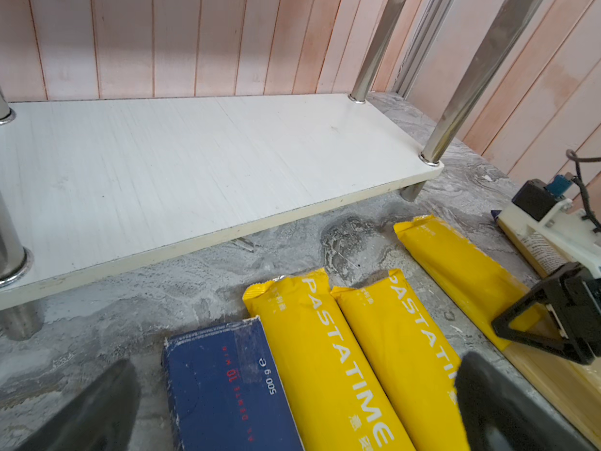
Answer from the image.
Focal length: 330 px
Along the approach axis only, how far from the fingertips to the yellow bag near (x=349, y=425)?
6.8 centimetres
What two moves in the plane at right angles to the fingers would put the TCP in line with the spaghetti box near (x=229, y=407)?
4.0 centimetres left and 11.5 centimetres down
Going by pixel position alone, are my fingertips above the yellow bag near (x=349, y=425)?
yes
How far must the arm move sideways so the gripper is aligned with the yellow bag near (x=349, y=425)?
3.7 centimetres right
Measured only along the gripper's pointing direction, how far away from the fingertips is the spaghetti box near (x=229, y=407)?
6.1 centimetres
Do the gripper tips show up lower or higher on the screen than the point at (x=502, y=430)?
higher
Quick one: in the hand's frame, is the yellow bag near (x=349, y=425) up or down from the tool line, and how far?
14.8 centimetres down
